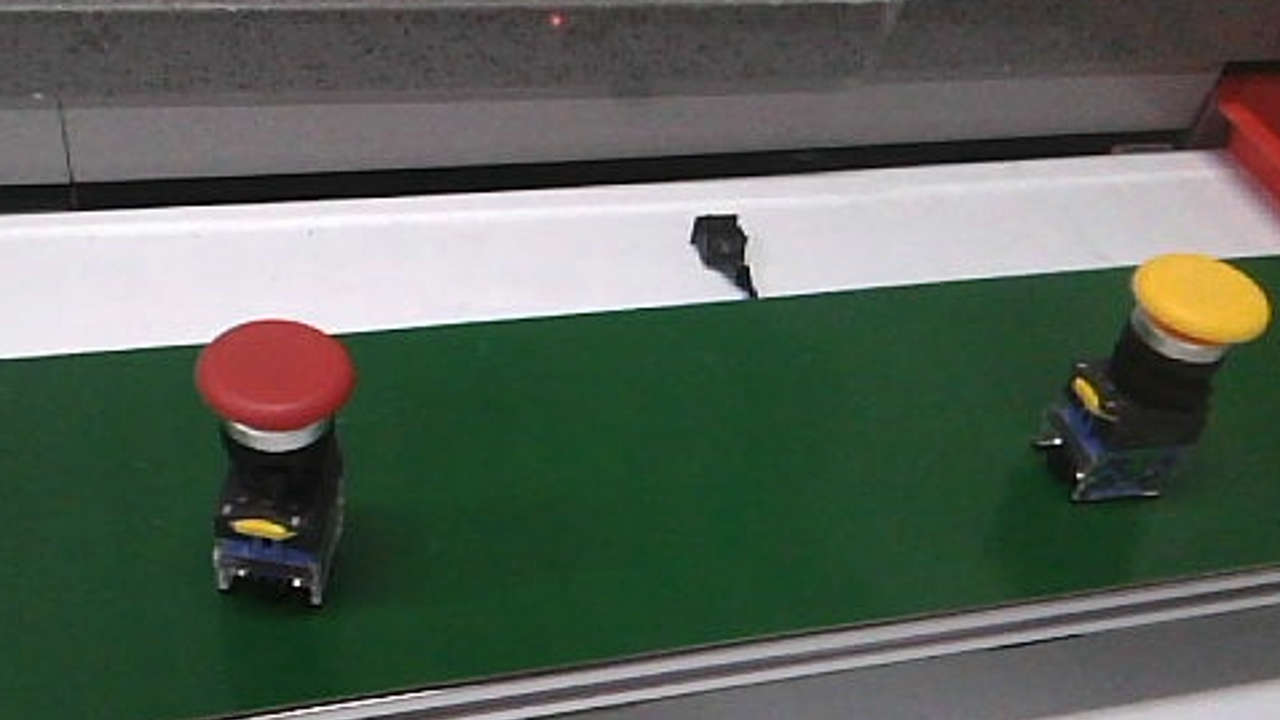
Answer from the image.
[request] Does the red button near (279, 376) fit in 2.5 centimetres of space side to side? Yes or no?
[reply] no
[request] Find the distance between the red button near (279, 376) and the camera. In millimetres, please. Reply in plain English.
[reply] From the lens, the red button near (279, 376) is about 327 millimetres away.
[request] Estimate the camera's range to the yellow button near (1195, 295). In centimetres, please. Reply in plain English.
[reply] Measured from the camera, the yellow button near (1195, 295) is 38.3 centimetres away.
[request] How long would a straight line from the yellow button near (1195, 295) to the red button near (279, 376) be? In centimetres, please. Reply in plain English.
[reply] The 3D distance between the yellow button near (1195, 295) and the red button near (279, 376) comes to 26.4 centimetres.
